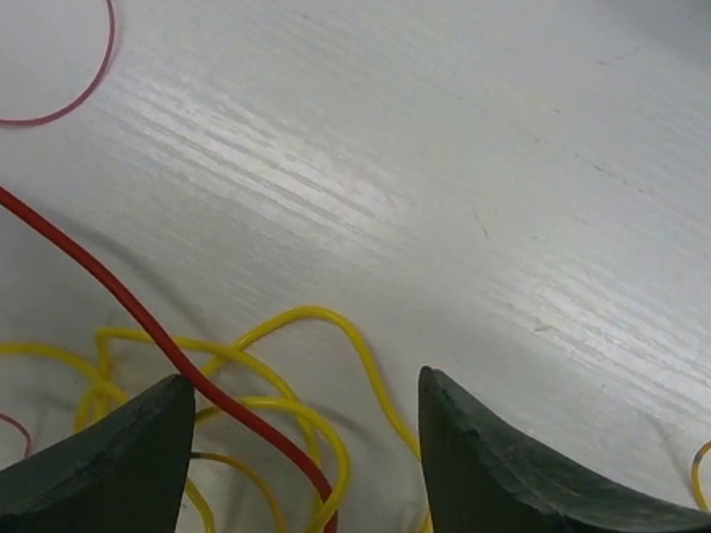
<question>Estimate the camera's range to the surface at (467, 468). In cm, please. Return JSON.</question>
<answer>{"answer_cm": 9.6}</answer>
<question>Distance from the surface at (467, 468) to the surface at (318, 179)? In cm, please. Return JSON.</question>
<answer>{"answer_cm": 10.0}</answer>
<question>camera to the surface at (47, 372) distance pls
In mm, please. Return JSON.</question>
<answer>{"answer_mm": 178}</answer>
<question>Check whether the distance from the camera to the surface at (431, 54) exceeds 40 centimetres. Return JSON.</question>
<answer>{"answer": false}</answer>
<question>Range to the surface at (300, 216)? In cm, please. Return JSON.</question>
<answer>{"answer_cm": 17.5}</answer>
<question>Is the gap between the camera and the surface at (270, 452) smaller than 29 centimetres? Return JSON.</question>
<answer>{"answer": true}</answer>
